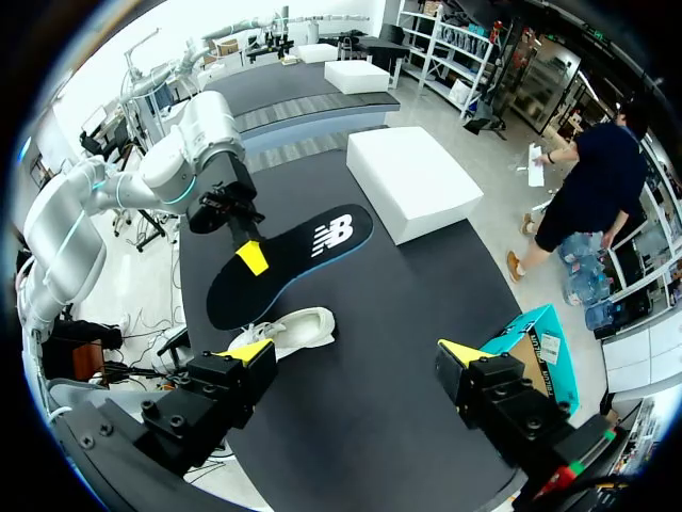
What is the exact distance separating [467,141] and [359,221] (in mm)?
2908

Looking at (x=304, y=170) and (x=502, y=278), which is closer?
(x=502, y=278)

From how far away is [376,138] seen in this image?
2.155 feet

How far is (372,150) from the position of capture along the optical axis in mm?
626

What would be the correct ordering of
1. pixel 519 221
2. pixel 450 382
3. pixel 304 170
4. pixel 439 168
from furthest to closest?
1. pixel 519 221
2. pixel 304 170
3. pixel 439 168
4. pixel 450 382

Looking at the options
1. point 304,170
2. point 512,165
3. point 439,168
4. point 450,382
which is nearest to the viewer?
point 450,382

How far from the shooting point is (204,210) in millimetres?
246

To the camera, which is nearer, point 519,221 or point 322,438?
point 322,438

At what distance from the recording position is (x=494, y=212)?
183.3 centimetres

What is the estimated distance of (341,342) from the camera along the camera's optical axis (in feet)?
1.75

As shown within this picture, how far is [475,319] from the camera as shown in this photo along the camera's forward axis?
583 millimetres

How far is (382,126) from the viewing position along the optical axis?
93.6 cm

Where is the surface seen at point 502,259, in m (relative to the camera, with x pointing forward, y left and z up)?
(1.625, -1.243, 0.024)

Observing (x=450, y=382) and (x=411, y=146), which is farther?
(x=411, y=146)

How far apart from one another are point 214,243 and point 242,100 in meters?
1.11

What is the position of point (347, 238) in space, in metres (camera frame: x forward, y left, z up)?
(0.248, 0.010, 0.027)

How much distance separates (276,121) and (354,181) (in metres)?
0.61

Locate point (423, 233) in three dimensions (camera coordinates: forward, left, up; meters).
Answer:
(0.656, -0.202, 0.090)

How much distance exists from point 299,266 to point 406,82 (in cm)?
435.7

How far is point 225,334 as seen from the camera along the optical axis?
1.662 feet

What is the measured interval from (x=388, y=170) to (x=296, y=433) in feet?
2.45

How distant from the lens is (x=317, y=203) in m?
0.70

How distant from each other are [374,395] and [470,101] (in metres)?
3.58
